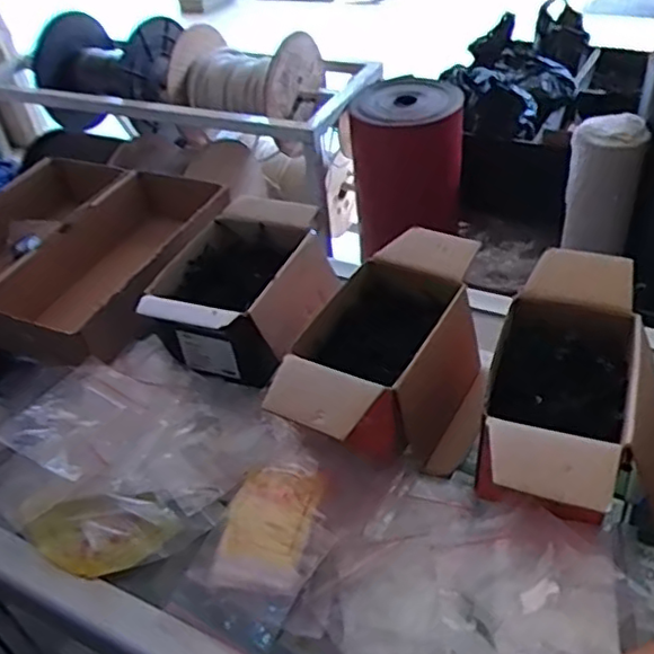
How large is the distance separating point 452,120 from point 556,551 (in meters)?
1.247

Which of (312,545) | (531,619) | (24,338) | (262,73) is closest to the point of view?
(531,619)

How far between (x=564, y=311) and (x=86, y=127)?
188.2 cm

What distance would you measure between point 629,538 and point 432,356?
172mm

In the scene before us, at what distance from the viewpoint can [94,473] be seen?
1.629ft

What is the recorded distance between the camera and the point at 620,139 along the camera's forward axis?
1157 millimetres

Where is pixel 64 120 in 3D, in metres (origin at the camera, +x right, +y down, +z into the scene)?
(-0.752, -0.593, 1.981)

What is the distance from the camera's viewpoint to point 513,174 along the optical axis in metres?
1.686

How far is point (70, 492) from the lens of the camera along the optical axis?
1.601 feet

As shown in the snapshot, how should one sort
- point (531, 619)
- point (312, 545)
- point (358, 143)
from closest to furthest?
point (531, 619) → point (312, 545) → point (358, 143)

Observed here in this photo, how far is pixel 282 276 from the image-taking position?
1.814ft

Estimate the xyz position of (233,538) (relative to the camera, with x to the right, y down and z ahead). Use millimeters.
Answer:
(-59, 134, 440)

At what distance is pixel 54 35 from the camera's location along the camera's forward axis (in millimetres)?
1586

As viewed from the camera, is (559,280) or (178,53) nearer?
(559,280)

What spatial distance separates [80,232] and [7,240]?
0.473 feet

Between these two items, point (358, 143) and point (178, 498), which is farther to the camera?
point (358, 143)

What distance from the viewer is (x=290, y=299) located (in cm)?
55.6

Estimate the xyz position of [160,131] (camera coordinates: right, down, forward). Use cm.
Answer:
(-41.3, -48.6, 171.7)

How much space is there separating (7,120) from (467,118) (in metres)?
1.302

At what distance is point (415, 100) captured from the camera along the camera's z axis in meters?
1.479

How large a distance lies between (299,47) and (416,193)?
1.353 feet

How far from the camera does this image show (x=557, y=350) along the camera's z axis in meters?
0.470

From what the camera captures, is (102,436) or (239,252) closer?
(102,436)
